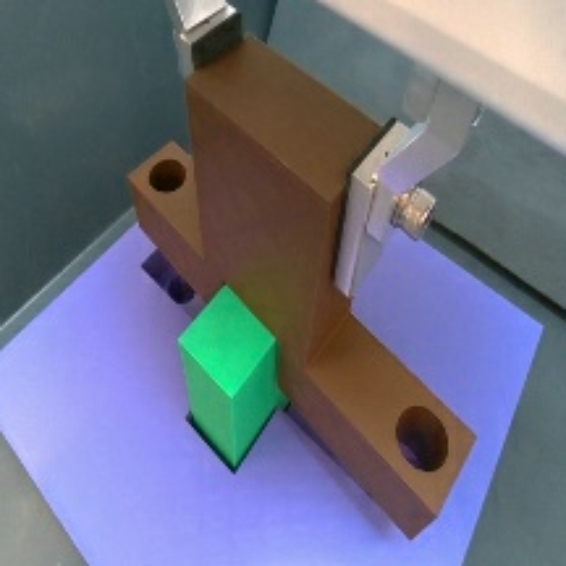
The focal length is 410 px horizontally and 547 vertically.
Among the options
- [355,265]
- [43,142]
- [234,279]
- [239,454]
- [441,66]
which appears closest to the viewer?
[441,66]

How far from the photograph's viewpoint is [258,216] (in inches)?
5.23

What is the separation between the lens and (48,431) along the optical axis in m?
0.194

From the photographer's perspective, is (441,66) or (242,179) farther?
(242,179)

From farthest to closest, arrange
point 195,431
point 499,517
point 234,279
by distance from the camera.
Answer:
point 499,517, point 195,431, point 234,279

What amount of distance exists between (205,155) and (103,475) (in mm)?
126

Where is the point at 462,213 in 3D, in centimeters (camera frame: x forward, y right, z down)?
(34.2, 14.6, -4.3)

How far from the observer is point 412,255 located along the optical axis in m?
0.268

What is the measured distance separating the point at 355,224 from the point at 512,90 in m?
0.051

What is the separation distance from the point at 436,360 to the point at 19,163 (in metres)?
0.279

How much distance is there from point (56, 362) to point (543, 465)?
296 millimetres

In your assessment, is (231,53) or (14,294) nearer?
(231,53)

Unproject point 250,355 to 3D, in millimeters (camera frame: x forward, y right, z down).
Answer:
(161, -13, 21)

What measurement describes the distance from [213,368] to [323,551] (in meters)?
0.082

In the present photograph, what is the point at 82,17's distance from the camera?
271mm

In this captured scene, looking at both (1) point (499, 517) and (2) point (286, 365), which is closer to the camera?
(2) point (286, 365)

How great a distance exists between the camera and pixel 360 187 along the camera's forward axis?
105 millimetres

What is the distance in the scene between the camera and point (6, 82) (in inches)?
9.65

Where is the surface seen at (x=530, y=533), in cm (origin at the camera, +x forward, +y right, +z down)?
(24.6, 14.4, 11.0)

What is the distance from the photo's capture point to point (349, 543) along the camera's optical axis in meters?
0.184

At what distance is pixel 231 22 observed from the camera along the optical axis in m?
0.134

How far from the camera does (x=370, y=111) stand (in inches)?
14.49

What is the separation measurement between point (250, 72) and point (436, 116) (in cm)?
6.4
